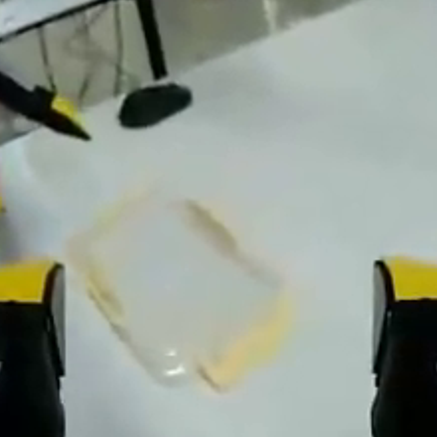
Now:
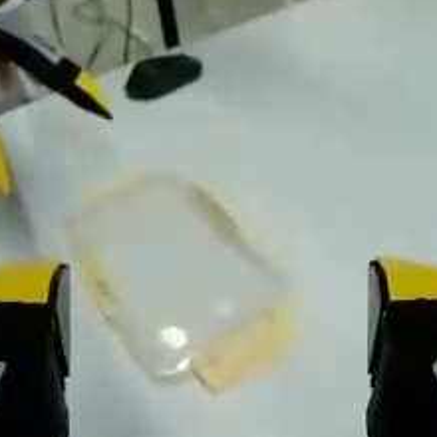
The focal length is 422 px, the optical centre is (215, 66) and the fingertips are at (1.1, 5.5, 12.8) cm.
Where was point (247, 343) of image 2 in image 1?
[248, 345]
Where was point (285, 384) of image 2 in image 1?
[286, 381]
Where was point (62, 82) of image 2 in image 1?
[43, 111]
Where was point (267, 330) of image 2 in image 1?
[266, 333]
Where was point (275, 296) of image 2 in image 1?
[272, 302]
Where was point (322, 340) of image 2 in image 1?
[320, 341]
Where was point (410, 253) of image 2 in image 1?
[414, 252]
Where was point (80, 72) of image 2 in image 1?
[55, 97]
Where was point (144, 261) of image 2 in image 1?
[145, 273]
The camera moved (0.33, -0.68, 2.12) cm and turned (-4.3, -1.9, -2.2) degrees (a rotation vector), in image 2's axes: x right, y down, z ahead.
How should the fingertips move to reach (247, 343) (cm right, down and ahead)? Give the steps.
Match in image 1: (248, 345)
Lens distortion: large, but it has little effect on this depth
Without the rotation = (248, 345) rotated by (4.3, 1.9, 2.2) degrees = (251, 303)
Disparity in y = 303 - 343 = -40 px
Pixels from centre = 303 - 66 = 237 px
Depth = (focal length × move down - pixels from centre × move ahead) / disparity = (422 × (-0.68) - 237 × 2.12) / (-40) = (-286.96 - 502.44) / (-40) = -789.4 / (-40) = 19.7 cm
Right of the camera ≈ 1.7 cm
Down from the camera ≈ 15.3 cm
From the fingertips = (right, down, depth) - fingertips = (1.7, 15.3, 19.7) - (1.1, 5.5, 12.8) = (0.6, 9.8, 6.9) cm
Is that point where the fingertips would close? no
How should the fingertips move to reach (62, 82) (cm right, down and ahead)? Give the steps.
Match in image 1: (43, 111)
Lens distortion: too large to triangulate
Estimated depth ≈ 34.7 cm
Right of the camera ≈ -13.2 cm
Down from the camera ≈ 1.3 cm
From the fingertips = (right, down, depth) - fingertips = (-13.2, 1.3, 34.7) - (1.1, 5.5, 12.8) = (-14.3, -4.2, 21.9) cm
Is that point where the fingertips would close? no
